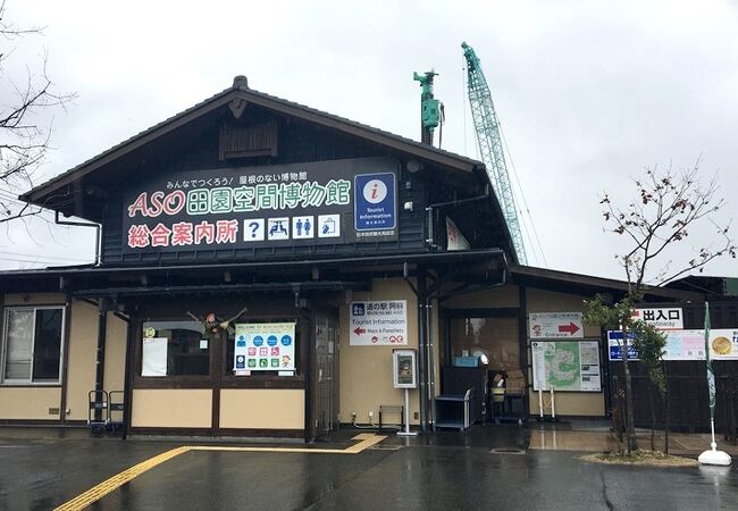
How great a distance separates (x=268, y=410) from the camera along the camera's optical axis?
1186cm

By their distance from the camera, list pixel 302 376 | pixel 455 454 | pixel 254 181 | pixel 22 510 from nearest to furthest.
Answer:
pixel 22 510, pixel 455 454, pixel 302 376, pixel 254 181

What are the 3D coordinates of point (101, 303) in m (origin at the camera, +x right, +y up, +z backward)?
(-5.00, -0.90, -12.50)

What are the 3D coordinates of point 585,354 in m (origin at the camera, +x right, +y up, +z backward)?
(4.84, -2.22, -14.95)

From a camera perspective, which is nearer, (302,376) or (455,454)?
(455,454)

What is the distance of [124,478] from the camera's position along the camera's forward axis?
8.81 meters

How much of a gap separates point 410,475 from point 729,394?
629 cm

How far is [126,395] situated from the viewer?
40.5 feet

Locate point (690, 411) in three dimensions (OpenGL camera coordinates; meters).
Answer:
(5.96, -2.89, -12.38)

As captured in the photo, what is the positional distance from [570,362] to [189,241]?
8.81 meters

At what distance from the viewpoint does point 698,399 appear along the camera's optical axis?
12336mm

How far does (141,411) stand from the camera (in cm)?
1234

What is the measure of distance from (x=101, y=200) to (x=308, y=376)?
6.81m

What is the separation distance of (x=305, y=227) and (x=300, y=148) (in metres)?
1.74

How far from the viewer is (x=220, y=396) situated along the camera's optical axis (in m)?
12.1

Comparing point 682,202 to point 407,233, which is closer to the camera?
point 682,202

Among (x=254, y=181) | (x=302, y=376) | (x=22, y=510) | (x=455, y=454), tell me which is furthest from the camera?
(x=254, y=181)

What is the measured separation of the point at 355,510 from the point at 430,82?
1717cm

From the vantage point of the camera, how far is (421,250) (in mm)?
12836

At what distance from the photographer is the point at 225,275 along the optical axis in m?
12.8

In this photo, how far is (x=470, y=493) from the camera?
7.63 meters

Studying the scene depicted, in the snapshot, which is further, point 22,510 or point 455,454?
point 455,454

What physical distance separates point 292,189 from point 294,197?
179 mm
